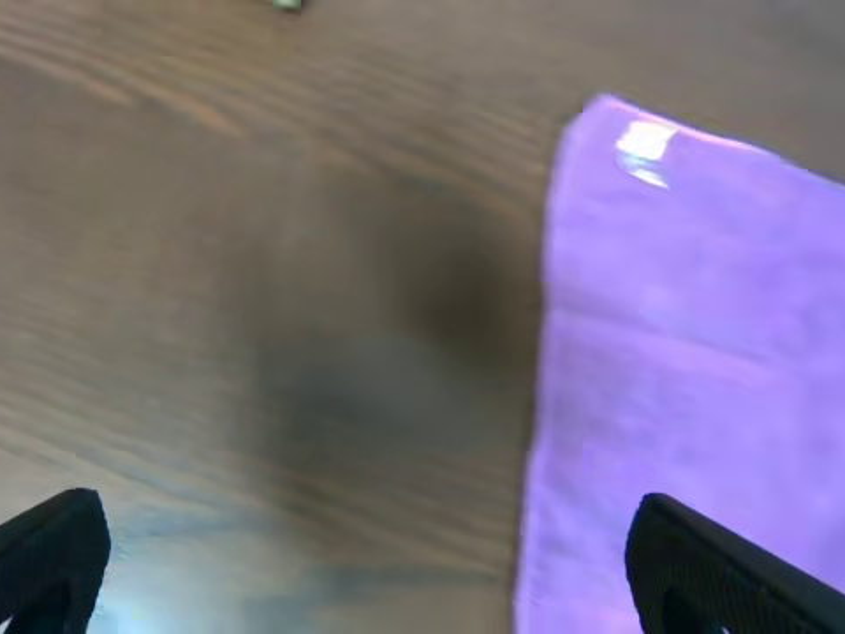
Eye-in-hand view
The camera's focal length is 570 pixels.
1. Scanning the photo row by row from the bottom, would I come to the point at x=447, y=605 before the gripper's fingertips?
yes
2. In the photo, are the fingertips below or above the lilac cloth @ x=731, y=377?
below
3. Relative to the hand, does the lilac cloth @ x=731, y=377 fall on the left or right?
right
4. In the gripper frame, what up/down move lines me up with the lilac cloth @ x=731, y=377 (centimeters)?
down by 8.3 cm
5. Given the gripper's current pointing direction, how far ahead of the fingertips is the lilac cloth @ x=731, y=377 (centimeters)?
17.8 cm
